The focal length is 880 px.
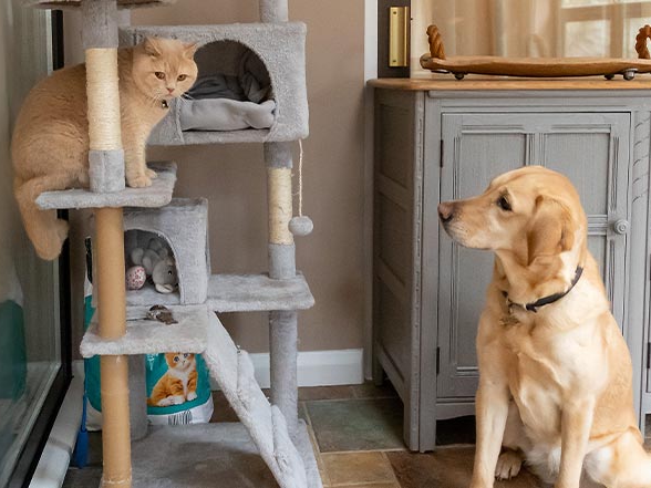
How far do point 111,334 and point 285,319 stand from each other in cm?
56

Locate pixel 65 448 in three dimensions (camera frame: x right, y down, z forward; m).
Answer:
(-0.64, 0.51, 2.17)

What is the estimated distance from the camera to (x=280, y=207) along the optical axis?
7.49 feet

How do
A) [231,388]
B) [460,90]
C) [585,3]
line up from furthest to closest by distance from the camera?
[585,3]
[460,90]
[231,388]

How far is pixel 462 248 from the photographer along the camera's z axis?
2342mm

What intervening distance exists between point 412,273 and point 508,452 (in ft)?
1.72

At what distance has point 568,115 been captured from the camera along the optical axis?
2.30 meters

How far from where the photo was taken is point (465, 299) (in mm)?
2366

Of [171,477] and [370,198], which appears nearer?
[171,477]

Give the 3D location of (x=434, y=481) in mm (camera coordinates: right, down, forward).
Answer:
(276, 604, 2260)

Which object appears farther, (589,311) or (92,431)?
(92,431)

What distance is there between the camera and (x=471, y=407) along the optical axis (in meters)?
2.41

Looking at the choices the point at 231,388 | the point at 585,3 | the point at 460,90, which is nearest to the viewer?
the point at 231,388

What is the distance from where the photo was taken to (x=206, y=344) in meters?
1.82

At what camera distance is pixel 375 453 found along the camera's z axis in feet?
7.91

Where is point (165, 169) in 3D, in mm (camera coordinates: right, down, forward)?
(-383, -178, 2106)

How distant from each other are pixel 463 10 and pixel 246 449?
1.49 metres

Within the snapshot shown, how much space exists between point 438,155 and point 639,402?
2.91 feet

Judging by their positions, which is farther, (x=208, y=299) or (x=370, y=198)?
(x=370, y=198)

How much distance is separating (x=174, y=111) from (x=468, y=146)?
0.77 meters

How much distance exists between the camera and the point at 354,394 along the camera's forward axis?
9.22 ft

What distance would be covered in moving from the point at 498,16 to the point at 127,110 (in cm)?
143

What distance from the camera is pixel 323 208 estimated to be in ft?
9.17
